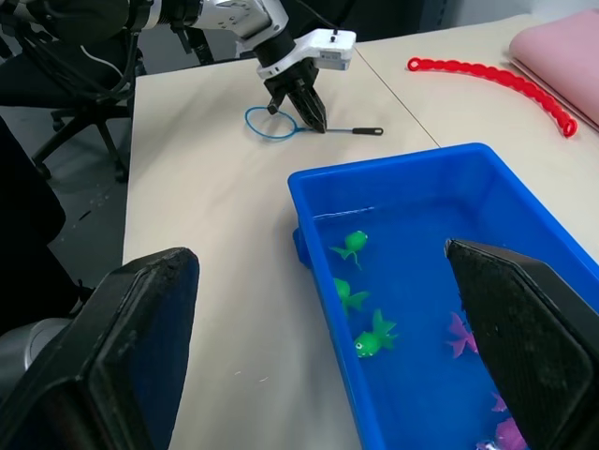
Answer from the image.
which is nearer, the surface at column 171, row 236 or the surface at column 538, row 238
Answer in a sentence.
For the surface at column 171, row 236 versus the surface at column 538, row 238, closer to the camera is the surface at column 538, row 238.
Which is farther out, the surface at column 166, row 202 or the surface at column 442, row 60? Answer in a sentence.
Seen from the camera, of the surface at column 166, row 202 and the surface at column 442, row 60 the further one is the surface at column 442, row 60.
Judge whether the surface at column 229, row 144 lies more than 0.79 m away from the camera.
no
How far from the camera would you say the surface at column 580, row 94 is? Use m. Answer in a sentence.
The range from the camera to the surface at column 580, row 94 is 0.499 m.
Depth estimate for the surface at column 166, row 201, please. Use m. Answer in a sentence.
From the look of it, the surface at column 166, row 201 is 0.422 m from the camera.
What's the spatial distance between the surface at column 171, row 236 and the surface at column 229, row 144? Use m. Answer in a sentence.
A string stretched from the surface at column 171, row 236 to the surface at column 229, row 144 would measure 0.159 m.
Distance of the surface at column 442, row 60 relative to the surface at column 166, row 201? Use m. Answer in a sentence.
The surface at column 442, row 60 lies at a distance from the surface at column 166, row 201 of about 0.502 m.
